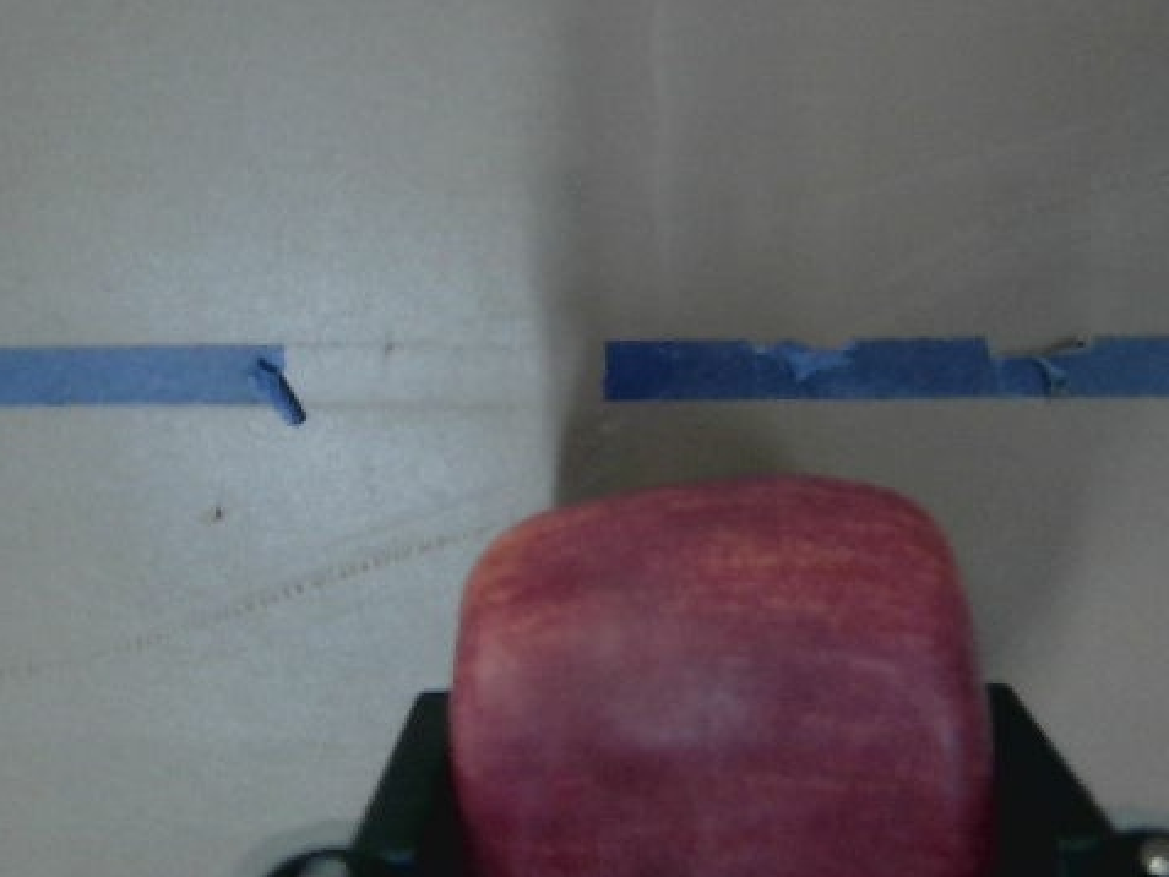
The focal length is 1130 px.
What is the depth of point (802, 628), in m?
0.12
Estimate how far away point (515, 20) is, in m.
0.16
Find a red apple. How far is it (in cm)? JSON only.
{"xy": [721, 696], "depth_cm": 12.3}
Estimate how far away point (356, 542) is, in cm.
18.7
